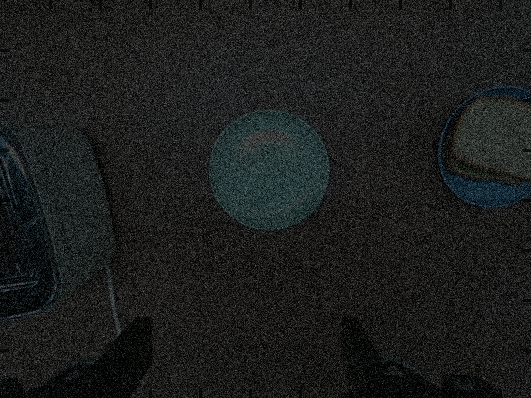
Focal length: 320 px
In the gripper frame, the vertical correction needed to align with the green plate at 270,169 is 8.4 centimetres up.
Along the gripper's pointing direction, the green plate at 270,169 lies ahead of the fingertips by 39.1 centimetres.
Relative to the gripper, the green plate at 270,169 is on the right.
